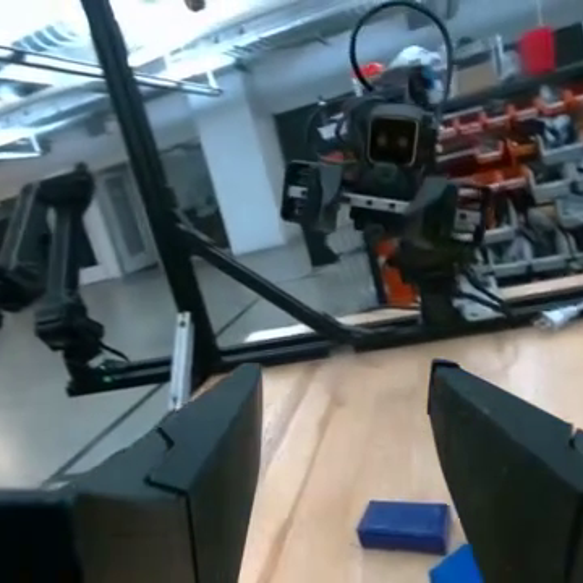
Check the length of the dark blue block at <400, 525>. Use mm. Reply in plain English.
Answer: Maybe 61 mm.
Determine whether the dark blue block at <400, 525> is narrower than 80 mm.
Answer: Yep
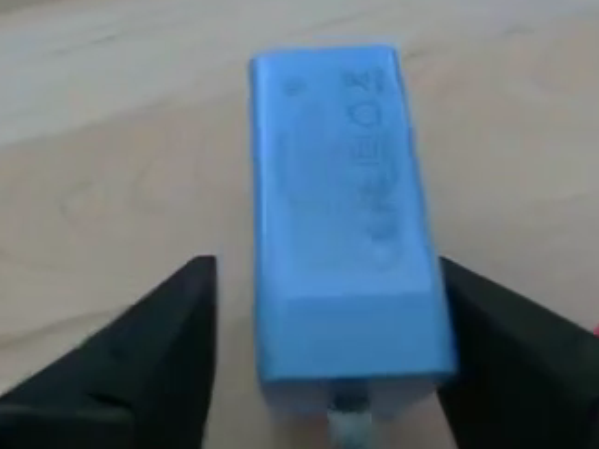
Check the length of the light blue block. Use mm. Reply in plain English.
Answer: Maybe 54 mm.
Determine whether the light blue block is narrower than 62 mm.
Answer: Yep
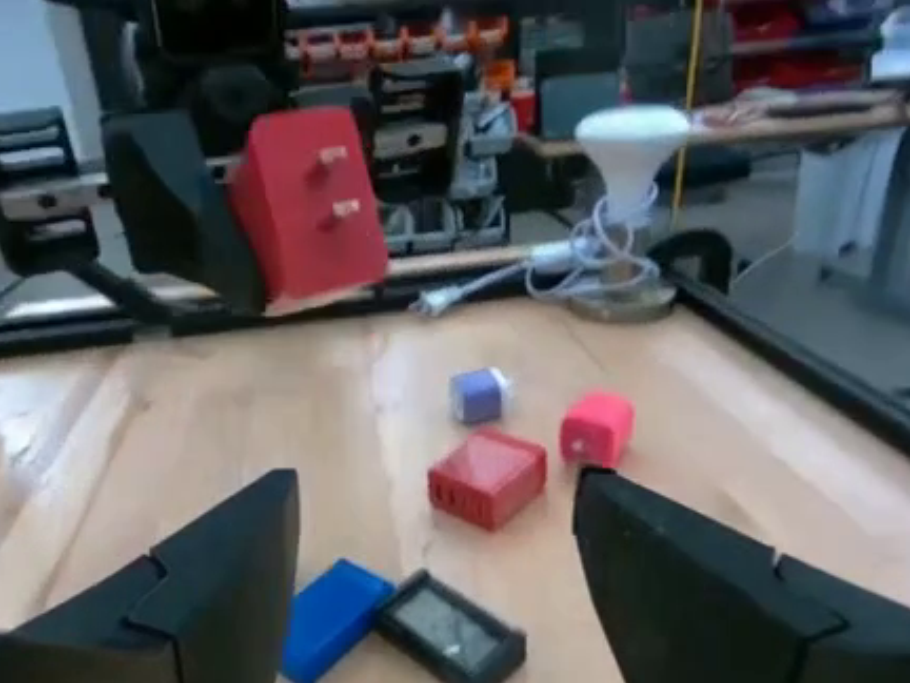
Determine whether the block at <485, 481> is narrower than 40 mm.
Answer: Nope
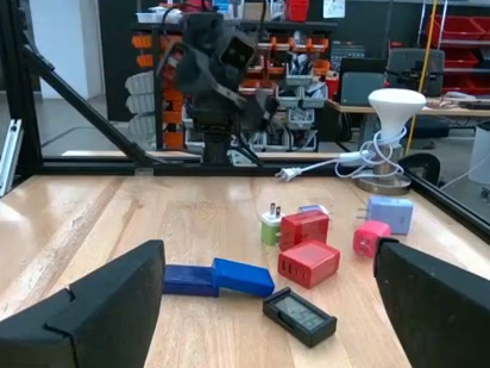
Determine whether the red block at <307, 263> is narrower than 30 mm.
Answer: Nope
